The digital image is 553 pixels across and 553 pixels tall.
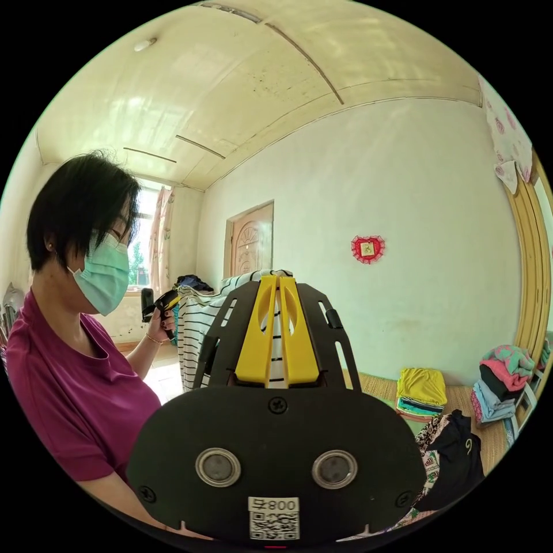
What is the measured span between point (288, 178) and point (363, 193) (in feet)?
2.962

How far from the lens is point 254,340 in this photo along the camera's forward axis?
0.239 ft

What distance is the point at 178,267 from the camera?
279.4 cm

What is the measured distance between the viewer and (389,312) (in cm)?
100.8

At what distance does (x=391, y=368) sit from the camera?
3.085 ft

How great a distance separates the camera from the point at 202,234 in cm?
299.0

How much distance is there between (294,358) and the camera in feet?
0.215

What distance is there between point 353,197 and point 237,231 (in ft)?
5.566

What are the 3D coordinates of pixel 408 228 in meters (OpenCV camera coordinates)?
(0.981, -0.379, 0.920)

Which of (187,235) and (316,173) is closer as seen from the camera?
(316,173)

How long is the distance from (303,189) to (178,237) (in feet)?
8.349

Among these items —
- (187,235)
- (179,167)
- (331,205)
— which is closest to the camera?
(331,205)

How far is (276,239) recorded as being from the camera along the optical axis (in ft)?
5.755

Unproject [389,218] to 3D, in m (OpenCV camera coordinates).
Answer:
(0.871, -0.470, 1.013)

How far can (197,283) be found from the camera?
230.3 centimetres

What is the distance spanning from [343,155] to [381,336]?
1652mm

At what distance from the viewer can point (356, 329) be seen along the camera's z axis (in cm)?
116.7

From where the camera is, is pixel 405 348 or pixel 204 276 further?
pixel 204 276

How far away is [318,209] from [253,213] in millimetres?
995

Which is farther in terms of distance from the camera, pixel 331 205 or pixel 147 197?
pixel 147 197

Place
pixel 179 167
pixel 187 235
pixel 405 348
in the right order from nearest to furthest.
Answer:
1. pixel 405 348
2. pixel 179 167
3. pixel 187 235

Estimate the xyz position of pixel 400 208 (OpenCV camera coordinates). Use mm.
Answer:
(951, -547, 950)

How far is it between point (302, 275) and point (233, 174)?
88.35 inches
